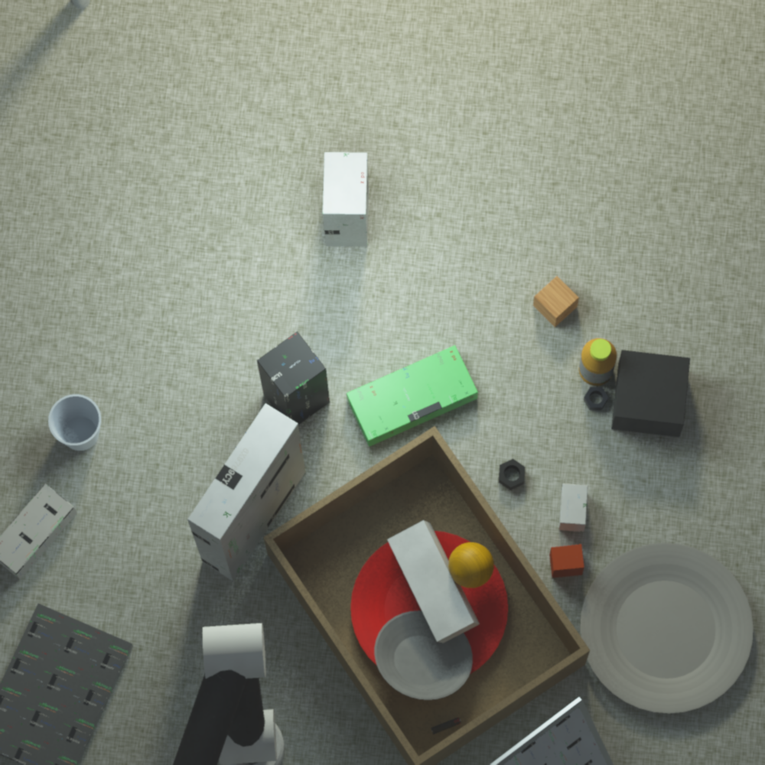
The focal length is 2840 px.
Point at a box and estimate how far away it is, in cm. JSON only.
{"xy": [573, 507], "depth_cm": 420.9}
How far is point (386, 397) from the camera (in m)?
4.269
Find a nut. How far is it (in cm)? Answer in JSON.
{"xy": [514, 466], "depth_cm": 426.2}
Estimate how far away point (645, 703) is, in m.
4.162
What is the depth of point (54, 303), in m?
4.354
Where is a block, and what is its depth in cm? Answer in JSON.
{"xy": [433, 581], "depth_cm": 416.1}
